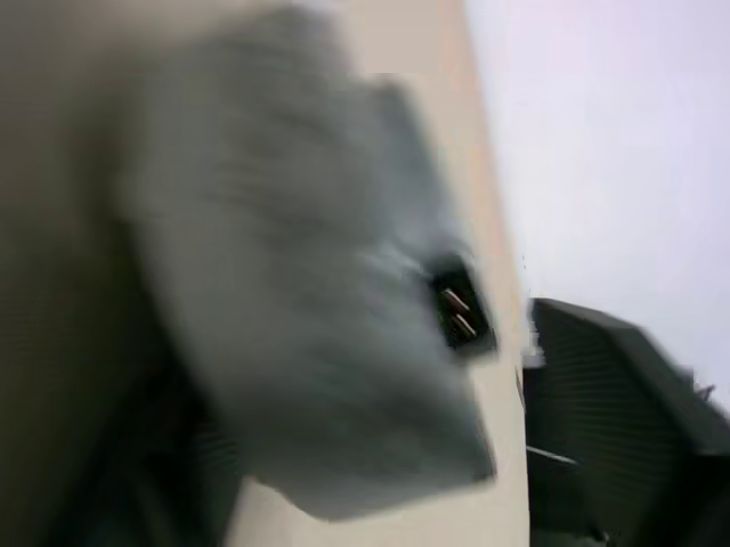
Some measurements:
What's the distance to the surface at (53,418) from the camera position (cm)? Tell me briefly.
The surface at (53,418) appears at a camera distance of 7.1 cm.

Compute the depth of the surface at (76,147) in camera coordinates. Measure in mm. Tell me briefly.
The distance between the lens and the surface at (76,147) is 79 mm.

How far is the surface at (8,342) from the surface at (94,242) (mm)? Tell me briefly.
As the crow flies, the surface at (8,342) to the surface at (94,242) is 20 mm.

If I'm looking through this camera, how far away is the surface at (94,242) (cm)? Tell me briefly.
The estimated depth of the surface at (94,242) from the camera is 7.8 cm.

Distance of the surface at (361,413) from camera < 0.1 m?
Yes

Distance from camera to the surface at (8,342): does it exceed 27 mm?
Yes

